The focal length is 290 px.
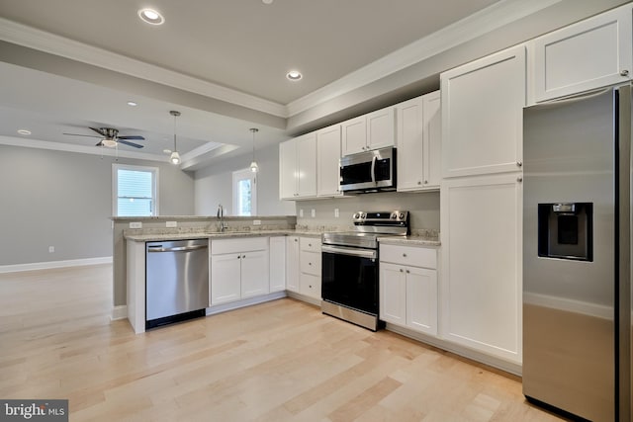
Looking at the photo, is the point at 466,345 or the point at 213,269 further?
the point at 213,269

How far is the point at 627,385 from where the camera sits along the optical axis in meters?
1.52

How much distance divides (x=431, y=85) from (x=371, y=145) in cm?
83

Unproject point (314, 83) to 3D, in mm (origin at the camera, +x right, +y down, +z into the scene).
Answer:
(-30, -1546, 3539)

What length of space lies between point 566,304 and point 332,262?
7.12ft

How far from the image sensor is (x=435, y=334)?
2520mm

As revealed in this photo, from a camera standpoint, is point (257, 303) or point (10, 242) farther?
point (10, 242)

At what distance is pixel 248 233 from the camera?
3854mm

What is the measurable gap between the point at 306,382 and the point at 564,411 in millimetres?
1581

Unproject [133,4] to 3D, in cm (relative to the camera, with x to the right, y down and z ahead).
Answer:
(-137, -155, 219)

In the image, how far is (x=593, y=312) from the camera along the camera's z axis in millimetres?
1609

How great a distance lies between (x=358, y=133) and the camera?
3434mm

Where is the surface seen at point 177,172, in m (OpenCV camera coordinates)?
(-4.04, -1.12, 8.50)

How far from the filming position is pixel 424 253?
2.60m

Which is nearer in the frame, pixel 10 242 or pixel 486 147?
pixel 486 147

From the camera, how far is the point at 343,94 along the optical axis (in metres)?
3.50

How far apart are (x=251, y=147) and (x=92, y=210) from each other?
4592 millimetres

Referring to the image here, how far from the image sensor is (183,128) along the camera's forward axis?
4418 mm

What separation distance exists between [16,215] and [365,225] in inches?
293

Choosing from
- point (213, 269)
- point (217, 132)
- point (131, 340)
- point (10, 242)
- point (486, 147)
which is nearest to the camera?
point (486, 147)

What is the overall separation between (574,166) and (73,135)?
780cm

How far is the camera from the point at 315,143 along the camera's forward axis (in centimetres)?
400

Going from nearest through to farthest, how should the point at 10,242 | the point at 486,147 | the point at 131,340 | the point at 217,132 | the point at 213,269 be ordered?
1. the point at 486,147
2. the point at 131,340
3. the point at 213,269
4. the point at 217,132
5. the point at 10,242
